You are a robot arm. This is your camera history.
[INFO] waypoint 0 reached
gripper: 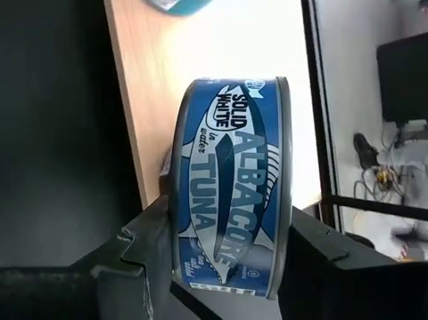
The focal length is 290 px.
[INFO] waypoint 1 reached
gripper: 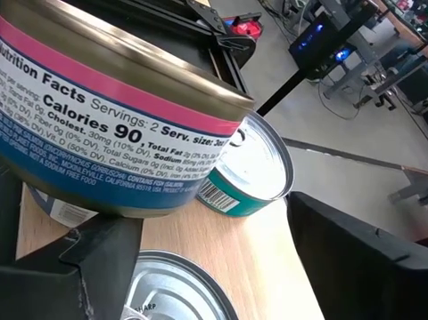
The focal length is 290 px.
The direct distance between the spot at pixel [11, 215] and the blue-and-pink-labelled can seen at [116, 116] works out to 15.3 centimeters.
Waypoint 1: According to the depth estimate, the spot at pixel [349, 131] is 281.2 centimeters from the camera.
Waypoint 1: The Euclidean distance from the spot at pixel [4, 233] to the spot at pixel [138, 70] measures 16.1 centimeters.
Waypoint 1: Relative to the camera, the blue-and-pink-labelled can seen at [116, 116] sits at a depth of 6.5 centimeters.
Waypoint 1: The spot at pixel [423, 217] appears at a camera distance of 261.8 centimeters.
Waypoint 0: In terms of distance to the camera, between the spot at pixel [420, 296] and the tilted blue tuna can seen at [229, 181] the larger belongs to the tilted blue tuna can seen at [229, 181].
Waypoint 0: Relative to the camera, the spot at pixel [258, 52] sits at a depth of 25.5 centimeters.
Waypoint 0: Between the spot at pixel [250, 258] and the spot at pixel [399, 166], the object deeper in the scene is the spot at pixel [399, 166].
